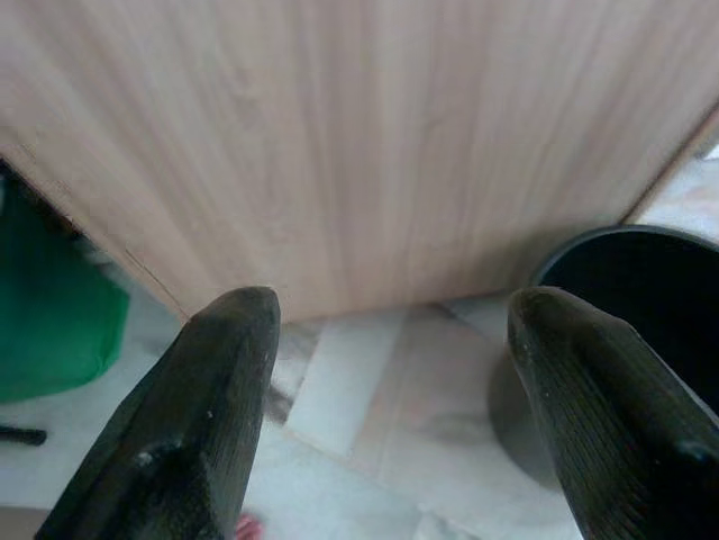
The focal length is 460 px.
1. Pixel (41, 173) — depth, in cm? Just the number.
34.7
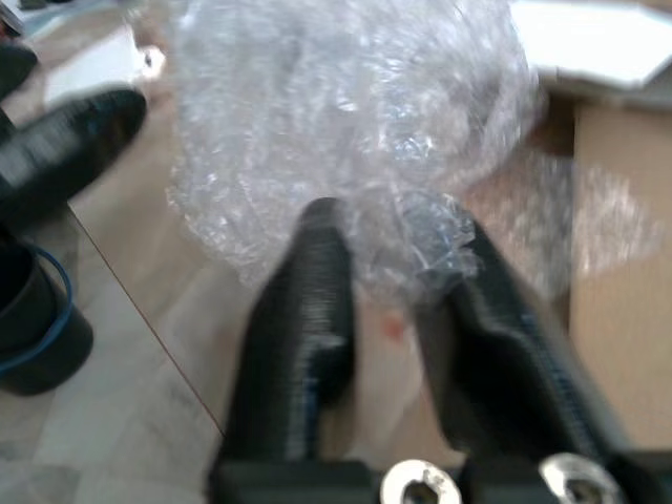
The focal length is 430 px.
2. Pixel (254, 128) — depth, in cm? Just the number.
10.8
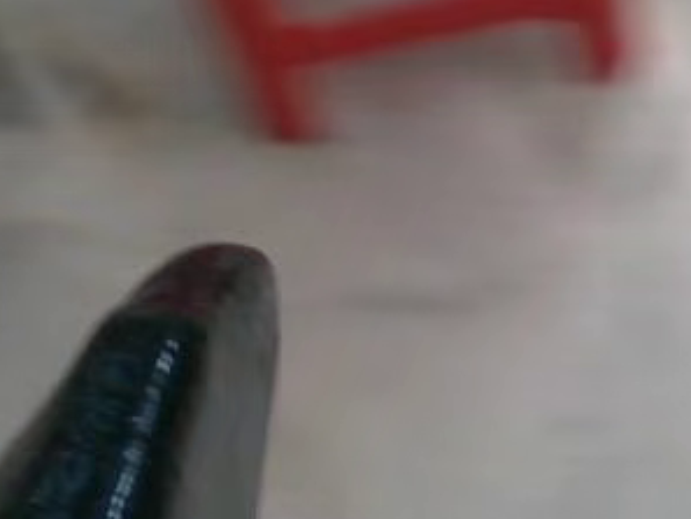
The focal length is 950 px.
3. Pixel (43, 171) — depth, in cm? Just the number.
92.9
